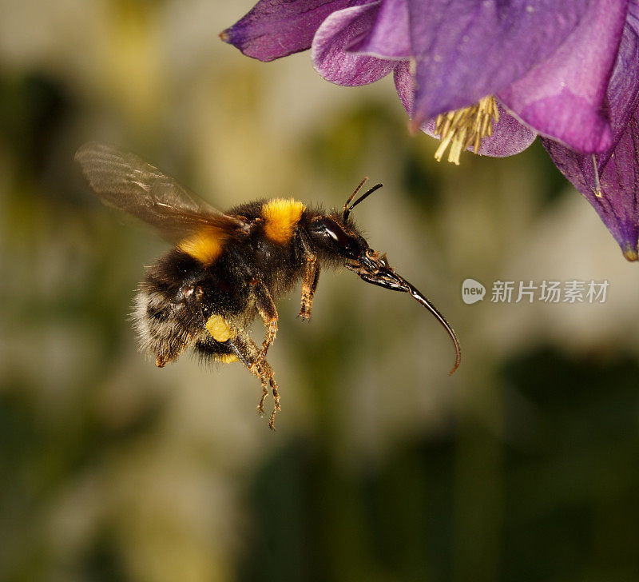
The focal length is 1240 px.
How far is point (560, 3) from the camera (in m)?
0.066
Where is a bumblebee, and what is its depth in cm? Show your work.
Pixel: (232, 264)
Opposite edges: (91, 187), (452, 331)
Apparent span = √((452 − 91)² + (331 − 187)²) = 389 px
Real span ≈ 2.7 cm
Depth = focal length × real span / apparent span = 1240 × 2.7 / 389 = 8.6 cm
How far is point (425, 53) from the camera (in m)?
0.064
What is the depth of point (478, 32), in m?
0.065
